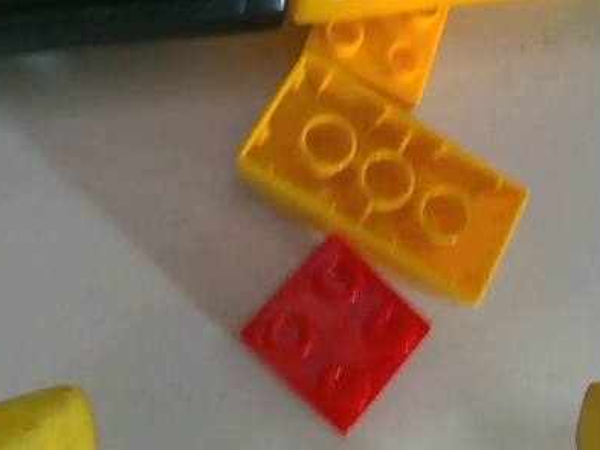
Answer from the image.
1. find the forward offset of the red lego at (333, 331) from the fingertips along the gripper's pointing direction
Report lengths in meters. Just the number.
0.034
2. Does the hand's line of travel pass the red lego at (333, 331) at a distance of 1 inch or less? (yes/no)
Yes.
